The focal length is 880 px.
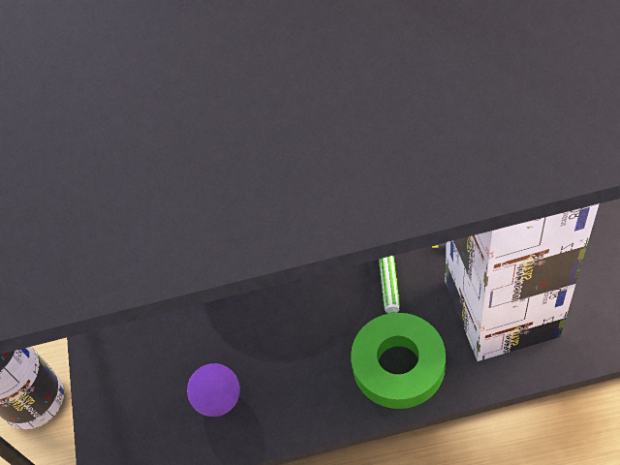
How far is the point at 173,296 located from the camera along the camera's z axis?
0.431 meters

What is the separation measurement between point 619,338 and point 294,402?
0.833ft

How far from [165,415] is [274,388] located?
87 mm

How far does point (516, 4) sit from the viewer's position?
0.511 m

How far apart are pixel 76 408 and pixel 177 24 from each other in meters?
0.326

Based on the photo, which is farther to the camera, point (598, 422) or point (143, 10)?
point (598, 422)

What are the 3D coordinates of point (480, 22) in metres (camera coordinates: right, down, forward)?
(0.099, -0.121, 0.506)

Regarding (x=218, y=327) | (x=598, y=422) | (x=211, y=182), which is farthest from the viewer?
(x=218, y=327)

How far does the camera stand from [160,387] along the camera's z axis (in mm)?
694

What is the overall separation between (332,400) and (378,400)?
0.036 metres

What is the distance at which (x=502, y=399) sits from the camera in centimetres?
65.6

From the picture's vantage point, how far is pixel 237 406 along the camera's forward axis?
67.8cm

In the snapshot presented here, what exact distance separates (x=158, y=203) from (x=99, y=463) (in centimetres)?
29.0

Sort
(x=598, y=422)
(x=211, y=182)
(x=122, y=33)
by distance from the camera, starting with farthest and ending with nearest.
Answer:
1. (x=598, y=422)
2. (x=122, y=33)
3. (x=211, y=182)

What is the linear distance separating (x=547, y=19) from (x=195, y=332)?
1.230 ft

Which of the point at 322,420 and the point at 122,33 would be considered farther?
the point at 322,420

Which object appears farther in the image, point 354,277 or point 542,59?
point 354,277

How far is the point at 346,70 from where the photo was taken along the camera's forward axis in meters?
0.498

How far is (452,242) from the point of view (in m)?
0.639

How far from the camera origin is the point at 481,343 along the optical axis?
0.648 meters

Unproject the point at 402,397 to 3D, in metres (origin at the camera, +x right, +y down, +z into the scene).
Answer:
(0.068, 0.122, 0.646)

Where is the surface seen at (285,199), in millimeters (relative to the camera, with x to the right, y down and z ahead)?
(-13, -17, 455)

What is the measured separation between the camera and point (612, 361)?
2.173 ft
